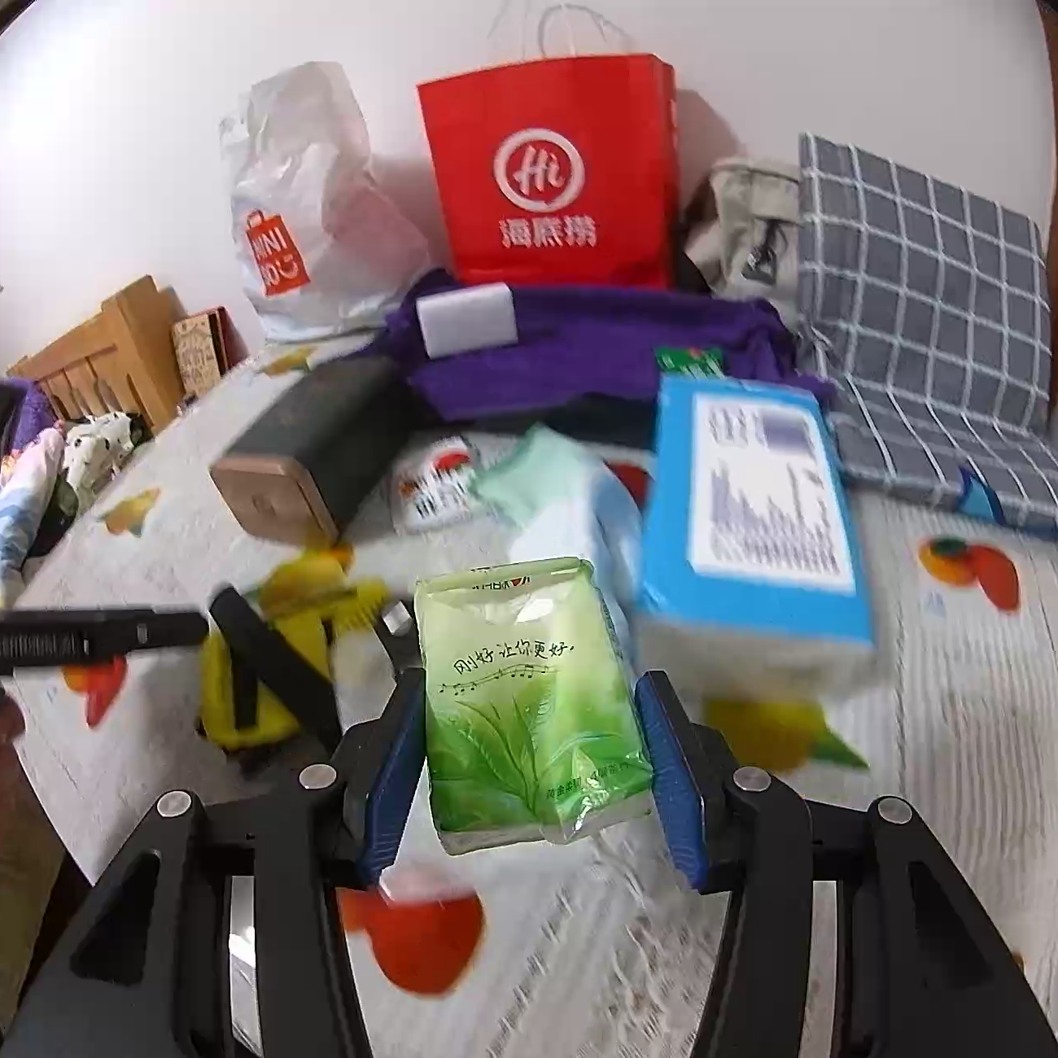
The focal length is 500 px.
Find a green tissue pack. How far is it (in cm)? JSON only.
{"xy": [535, 751], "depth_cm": 9.8}
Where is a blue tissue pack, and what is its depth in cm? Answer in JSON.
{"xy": [753, 608], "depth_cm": 15.6}
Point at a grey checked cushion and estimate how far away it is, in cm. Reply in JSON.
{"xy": [920, 295], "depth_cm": 27.1}
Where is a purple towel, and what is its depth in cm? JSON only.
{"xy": [586, 339], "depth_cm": 41.3}
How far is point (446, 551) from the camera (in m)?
0.267
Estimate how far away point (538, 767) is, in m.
0.096
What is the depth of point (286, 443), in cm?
24.9
